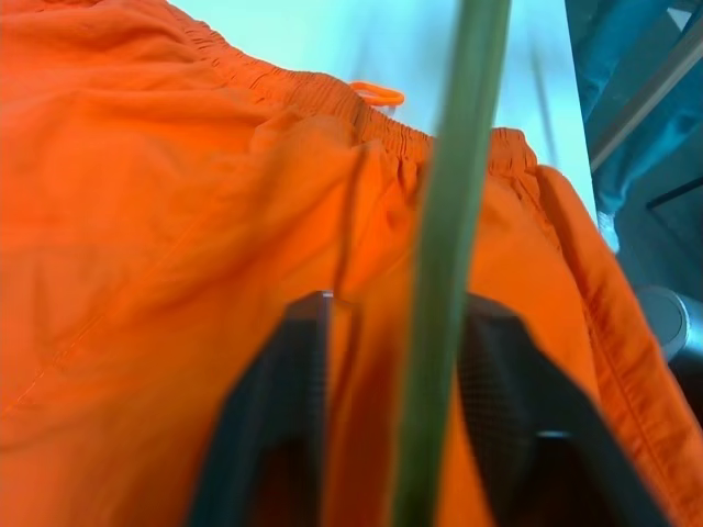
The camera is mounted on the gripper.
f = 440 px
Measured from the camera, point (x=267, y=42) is 25.1 cm away.
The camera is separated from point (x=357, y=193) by 17.3 cm.
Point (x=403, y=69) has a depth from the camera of 27.4 cm.
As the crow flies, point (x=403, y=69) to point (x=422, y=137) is 7.9 cm.
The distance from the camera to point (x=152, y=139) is 17.6 cm.
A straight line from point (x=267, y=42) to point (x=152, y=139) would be 11.4 cm long.
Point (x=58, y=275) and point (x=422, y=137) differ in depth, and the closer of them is point (x=58, y=275).
